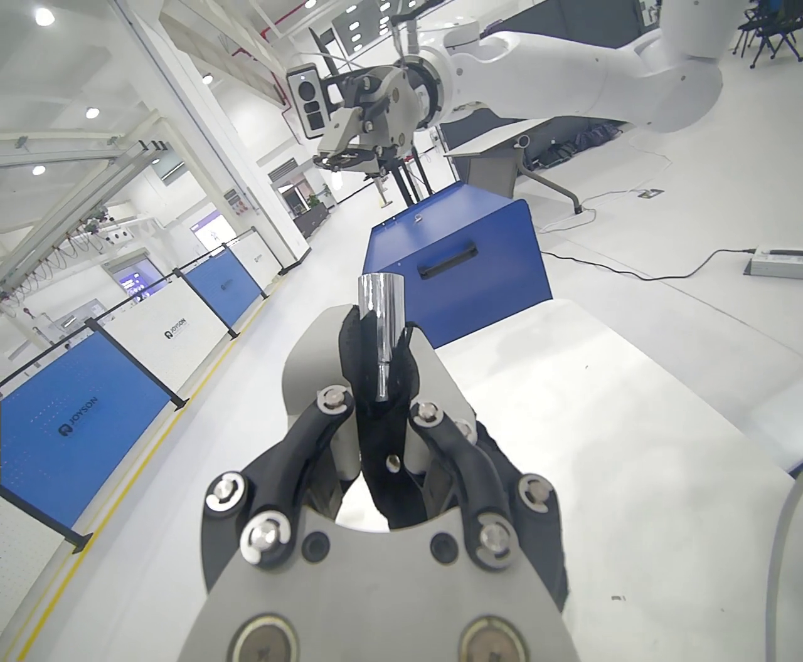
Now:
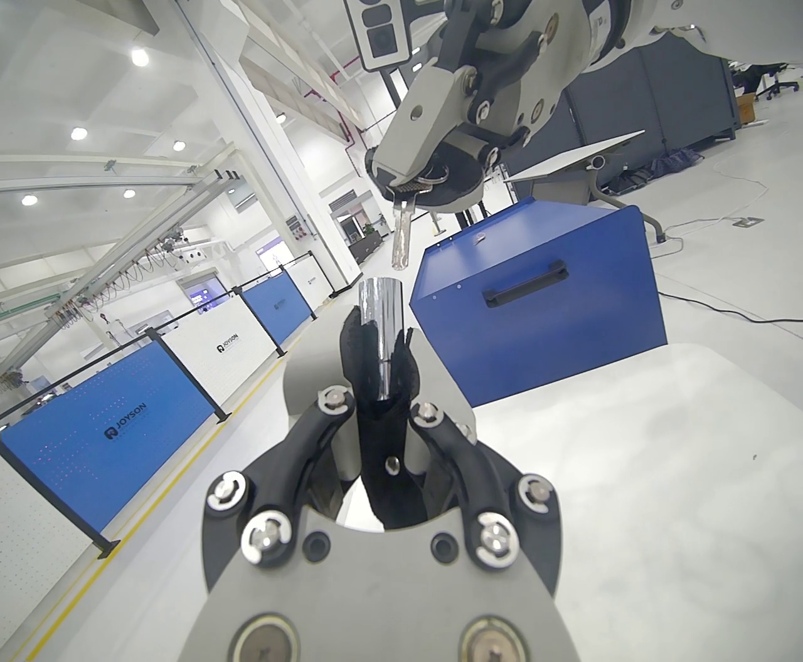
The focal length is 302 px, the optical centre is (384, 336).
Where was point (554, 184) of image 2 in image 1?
[489, 160]
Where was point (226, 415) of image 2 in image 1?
[183, 401]
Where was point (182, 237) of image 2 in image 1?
[107, 216]
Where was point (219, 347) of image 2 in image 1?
[167, 333]
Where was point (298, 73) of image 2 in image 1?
[225, 29]
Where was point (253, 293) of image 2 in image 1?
[195, 275]
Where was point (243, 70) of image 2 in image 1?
[164, 29]
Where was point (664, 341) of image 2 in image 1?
[548, 297]
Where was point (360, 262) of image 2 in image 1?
[307, 236]
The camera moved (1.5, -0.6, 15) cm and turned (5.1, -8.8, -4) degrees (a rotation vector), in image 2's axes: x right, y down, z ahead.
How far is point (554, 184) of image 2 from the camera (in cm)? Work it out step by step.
In image 1: (489, 160)
Lens distortion: small
With the camera's turn undone = (489, 160) rotated by (-5.1, 8.8, 4) degrees = (550, 193)
Disparity in y = 193 − 184 = 9 px, too small to triangulate
Estimated depth ≈ 215.5 cm
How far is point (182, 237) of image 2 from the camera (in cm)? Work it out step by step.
In image 1: (107, 216)
Lens distortion: too large to triangulate
Estimated depth ≈ 655.7 cm
